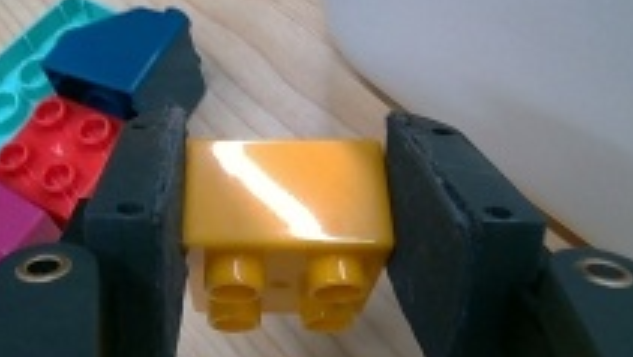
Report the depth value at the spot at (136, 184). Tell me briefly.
About 3.1 in.
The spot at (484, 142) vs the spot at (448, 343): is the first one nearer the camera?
no
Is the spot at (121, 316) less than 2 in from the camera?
no
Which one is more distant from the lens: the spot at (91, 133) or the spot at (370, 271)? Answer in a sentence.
The spot at (91, 133) is more distant.
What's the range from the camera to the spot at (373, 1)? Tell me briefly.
Approximately 6.2 in.
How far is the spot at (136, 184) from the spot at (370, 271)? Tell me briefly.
Best guess: 1.6 in.
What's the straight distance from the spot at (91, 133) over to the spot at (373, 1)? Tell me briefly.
About 3.2 in.
